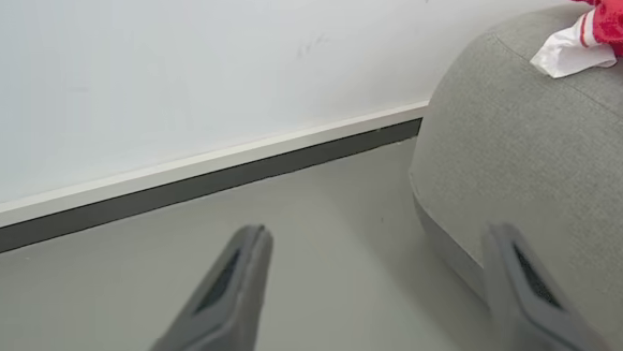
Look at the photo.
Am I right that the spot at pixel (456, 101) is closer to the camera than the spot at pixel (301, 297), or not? yep
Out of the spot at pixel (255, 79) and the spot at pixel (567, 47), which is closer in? the spot at pixel (567, 47)
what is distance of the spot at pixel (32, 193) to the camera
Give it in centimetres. around 64.9 cm
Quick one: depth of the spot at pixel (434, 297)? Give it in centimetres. around 66.6 cm
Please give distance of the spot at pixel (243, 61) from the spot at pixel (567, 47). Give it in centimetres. around 39.4 cm
